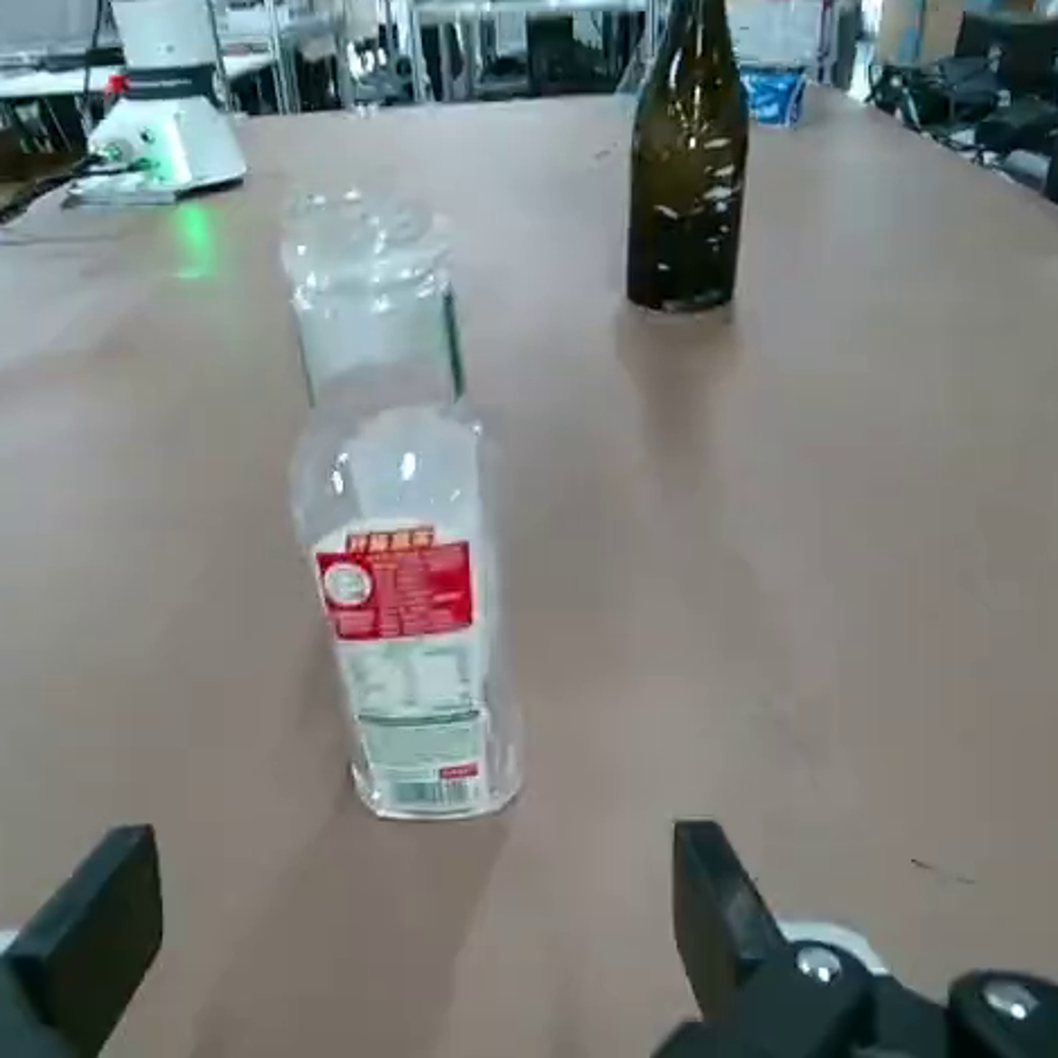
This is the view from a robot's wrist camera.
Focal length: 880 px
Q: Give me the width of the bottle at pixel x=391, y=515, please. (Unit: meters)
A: about 0.049 m
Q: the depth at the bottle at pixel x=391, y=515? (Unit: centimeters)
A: about 22.2 cm
